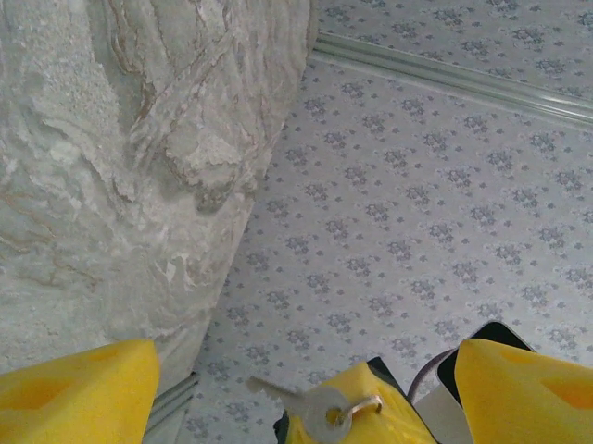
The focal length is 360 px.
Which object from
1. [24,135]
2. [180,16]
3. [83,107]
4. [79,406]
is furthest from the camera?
[180,16]

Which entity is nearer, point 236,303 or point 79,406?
point 79,406

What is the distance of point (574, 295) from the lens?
658mm

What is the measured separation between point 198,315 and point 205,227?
0.628ft

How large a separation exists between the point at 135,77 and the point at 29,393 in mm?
278

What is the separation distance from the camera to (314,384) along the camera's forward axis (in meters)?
0.66

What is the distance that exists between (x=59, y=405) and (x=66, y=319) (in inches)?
11.93

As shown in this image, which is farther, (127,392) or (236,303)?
(236,303)

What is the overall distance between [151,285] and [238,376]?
327mm

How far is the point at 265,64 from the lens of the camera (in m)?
0.53

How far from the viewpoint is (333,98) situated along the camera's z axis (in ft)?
2.44

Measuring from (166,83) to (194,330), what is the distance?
0.44m

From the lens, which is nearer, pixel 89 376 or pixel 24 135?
pixel 89 376

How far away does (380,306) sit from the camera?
2.219 feet

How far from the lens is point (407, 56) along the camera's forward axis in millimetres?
711

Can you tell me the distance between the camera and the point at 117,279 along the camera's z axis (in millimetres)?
365

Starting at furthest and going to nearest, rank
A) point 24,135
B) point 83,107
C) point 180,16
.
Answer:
point 180,16 → point 83,107 → point 24,135

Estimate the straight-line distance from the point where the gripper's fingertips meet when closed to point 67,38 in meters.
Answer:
0.24

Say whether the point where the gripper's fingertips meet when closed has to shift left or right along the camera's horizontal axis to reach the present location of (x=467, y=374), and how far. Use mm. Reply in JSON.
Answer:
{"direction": "right", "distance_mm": 40}

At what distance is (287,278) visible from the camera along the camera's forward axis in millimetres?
695

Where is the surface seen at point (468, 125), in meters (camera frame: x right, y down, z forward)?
(0.341, -0.190, 0.707)

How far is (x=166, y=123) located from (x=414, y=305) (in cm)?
53.2

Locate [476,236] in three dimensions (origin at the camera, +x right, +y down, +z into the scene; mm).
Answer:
(341, 27, 677)

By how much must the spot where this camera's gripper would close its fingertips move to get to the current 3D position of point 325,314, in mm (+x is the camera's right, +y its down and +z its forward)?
(56, 138, 587)

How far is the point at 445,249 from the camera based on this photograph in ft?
2.23

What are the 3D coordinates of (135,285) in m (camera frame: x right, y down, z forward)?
(-0.177, 0.071, 0.403)

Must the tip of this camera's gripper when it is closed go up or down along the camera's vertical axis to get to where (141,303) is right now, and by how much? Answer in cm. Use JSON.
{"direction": "down", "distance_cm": 6.3}
